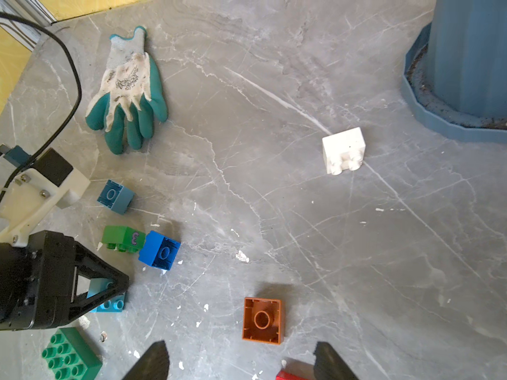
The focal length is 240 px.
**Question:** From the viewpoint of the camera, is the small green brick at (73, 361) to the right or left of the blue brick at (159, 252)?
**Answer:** left

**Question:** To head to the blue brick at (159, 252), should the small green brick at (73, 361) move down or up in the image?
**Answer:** up

